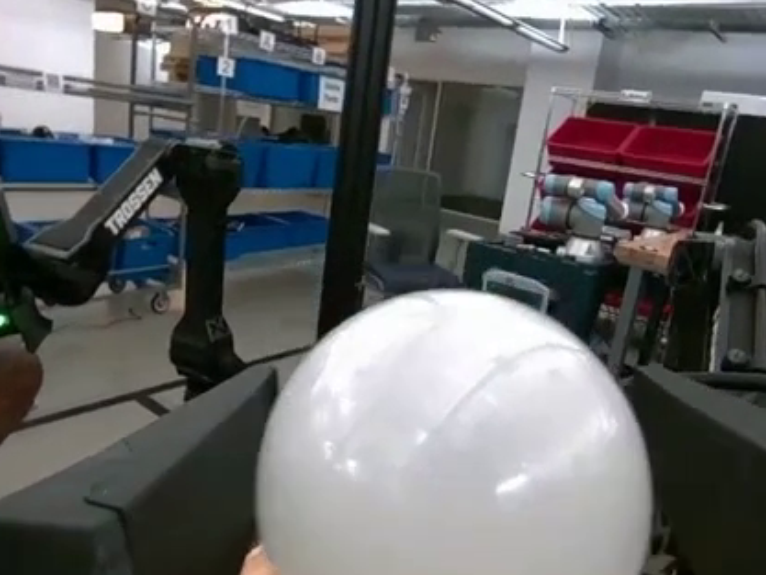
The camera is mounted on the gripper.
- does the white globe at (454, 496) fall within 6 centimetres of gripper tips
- Yes.
